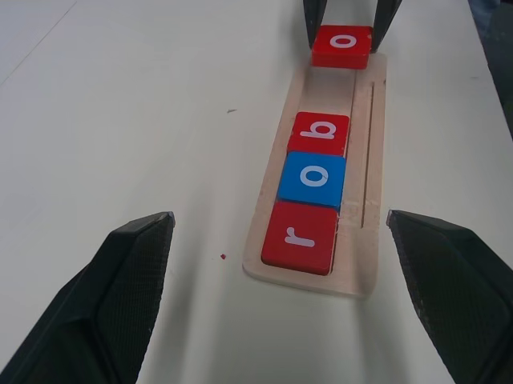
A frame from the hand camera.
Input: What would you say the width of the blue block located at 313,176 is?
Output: 29 mm.
